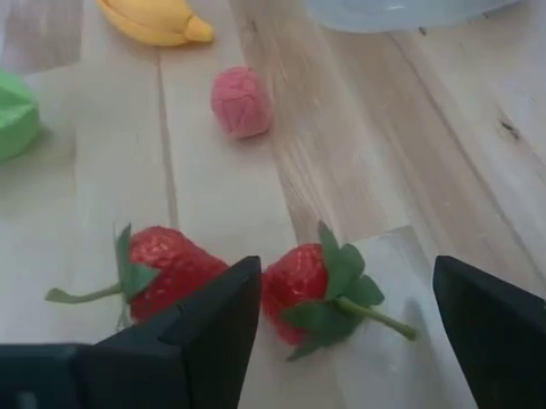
Leaving out the nearer of the small strawberry @ (321, 295) and the yellow banana @ (159, 22) to the camera, is the small strawberry @ (321, 295) the one left?
no
Which way, right or left, should the view swing so the shot moves off the red strawberry @ (296, 277) and onto the yellow banana @ (159, 22)?
left
Treating the picture as a map oriented with north at the top, which is further south: the yellow banana @ (159, 22) or the red strawberry @ (296, 277)?
the red strawberry
Panning a tight window horizontally from the yellow banana @ (159, 22) toward the green stem @ (344, 302): is that a pan to the left or right?
right
